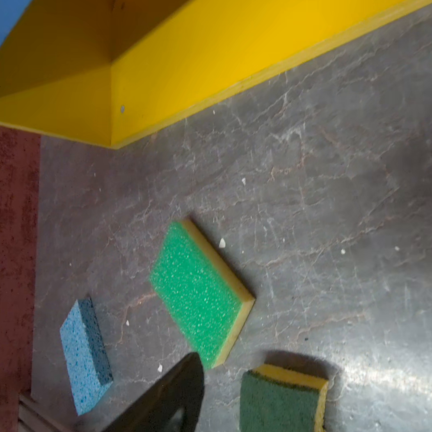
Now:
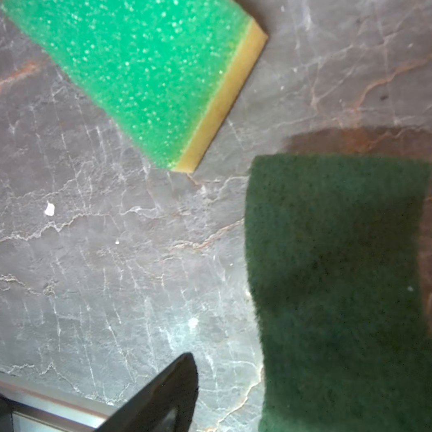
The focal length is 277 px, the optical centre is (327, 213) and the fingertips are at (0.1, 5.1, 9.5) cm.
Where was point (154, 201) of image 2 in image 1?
[207, 374]
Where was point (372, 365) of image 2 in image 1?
out of view
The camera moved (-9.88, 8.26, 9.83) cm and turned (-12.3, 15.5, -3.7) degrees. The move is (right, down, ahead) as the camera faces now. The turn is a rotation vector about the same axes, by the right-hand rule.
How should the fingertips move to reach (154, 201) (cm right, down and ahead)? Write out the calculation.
Match in image 1: (207, 374)
Lens distortion: small, but non-square pixels can throw off triangulation
Depth ~ 14.4 cm
Right of the camera = (x - centre x) * depth / focal length = (154 - 327) * 14.4 / 277 = -9.0 cm
Down from the camera = (y - centre y) * depth / focal length = (201 - 213) * 14.4 / 277 = -0.6 cm
Offset = (right, down, depth) - fingertips = (-9.0, -0.6, 14.4) - (0.1, 5.1, 9.5) = (-9.1, -5.7, 4.9) cm
If I closed now, would that point be between the fingertips? no
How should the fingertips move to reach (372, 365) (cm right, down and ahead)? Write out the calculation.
Match in image 1: out of view, so can't triangulate
Depth ~ 9.9 cm
Right of the camera ~ 1.6 cm
Down from the camera ~ 5.1 cm
Offset = (right, down, depth) - fingertips = (1.6, 5.1, 9.9) - (0.1, 5.1, 9.5) = (1.5, 0.0, 0.4) cm
If I closed now, would that point be between the fingertips? yes
